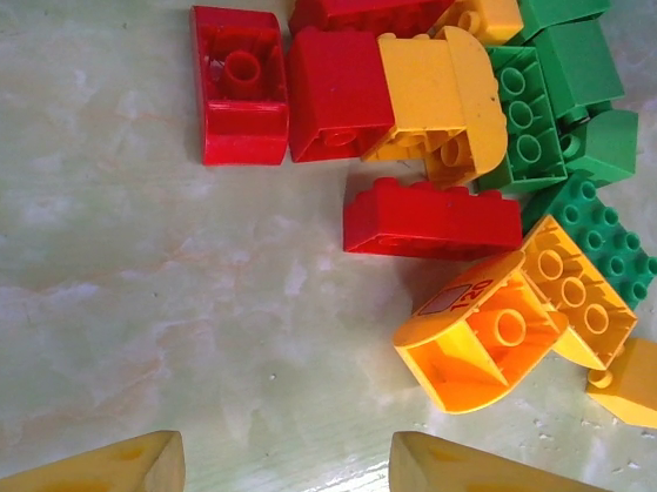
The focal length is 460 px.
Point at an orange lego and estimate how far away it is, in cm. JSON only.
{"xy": [481, 335], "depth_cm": 16.4}
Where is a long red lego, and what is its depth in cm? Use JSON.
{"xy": [423, 222], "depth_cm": 17.1}
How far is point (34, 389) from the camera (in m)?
0.156
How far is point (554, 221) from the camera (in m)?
0.199
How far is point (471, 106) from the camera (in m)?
0.185
